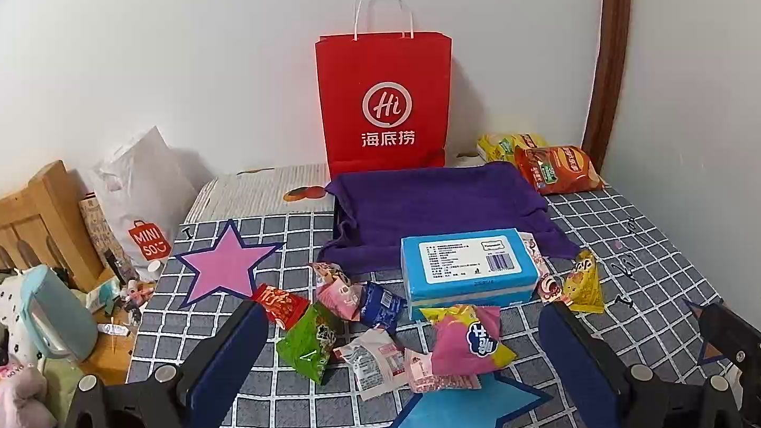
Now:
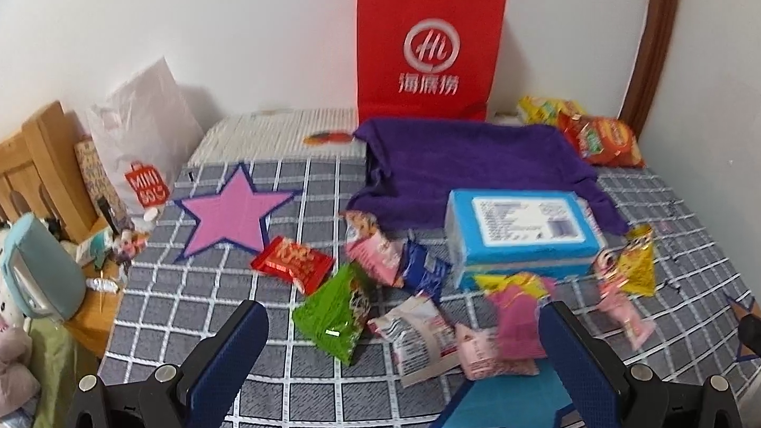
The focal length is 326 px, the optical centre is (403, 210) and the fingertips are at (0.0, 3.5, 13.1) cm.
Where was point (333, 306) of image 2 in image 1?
[304, 338]
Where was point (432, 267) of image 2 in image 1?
[388, 303]
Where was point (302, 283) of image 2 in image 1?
[283, 322]
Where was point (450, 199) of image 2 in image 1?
[401, 246]
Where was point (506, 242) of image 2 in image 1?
[447, 278]
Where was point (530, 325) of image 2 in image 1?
[462, 348]
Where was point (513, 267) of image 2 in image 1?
[456, 299]
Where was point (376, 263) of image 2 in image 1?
[338, 303]
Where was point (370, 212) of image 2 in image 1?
[334, 262]
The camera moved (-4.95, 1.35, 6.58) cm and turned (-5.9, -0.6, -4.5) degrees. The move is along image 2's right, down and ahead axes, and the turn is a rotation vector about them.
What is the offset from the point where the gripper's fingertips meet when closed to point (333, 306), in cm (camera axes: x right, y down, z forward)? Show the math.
Match in image 1: (304, 338)
Lens distortion: too large to triangulate
Estimated depth ≈ 24.3 cm
Right of the camera ≈ -5.4 cm
Down from the camera ≈ 7.5 cm
Offset = (right, down, depth) - fingertips = (-5.4, 7.5, 24.3) - (0.0, 3.5, 13.1) = (-5.4, 4.0, 11.2) cm
Is that point where the fingertips would close? no
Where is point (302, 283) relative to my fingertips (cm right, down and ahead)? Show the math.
Match in image 1: (283, 322)
Lens distortion: too large to triangulate
Estimated depth ≈ 28.9 cm
Right of the camera ≈ -9.4 cm
Down from the camera ≈ 6.8 cm
Offset = (right, down, depth) - fingertips = (-9.4, 6.8, 28.9) - (0.0, 3.5, 13.1) = (-9.4, 3.3, 15.8) cm
Is that point where the fingertips would close? no
